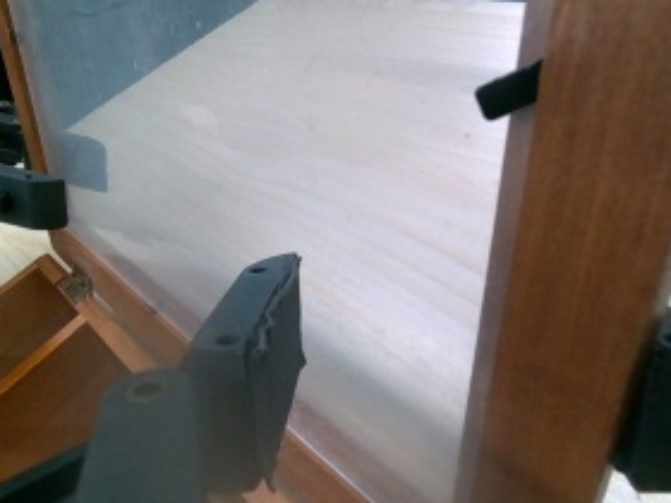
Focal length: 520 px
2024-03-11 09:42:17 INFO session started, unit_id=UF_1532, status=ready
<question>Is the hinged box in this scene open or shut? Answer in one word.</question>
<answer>Open</answer>
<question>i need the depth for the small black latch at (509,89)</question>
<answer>58 mm</answer>
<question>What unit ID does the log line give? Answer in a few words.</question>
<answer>UF_1532</answer>
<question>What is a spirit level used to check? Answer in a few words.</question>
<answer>Whether a surface is level</answer>
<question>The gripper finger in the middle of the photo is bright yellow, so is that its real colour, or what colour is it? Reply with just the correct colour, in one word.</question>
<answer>Black</answer>
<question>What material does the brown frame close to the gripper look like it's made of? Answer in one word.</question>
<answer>Wood</answer>
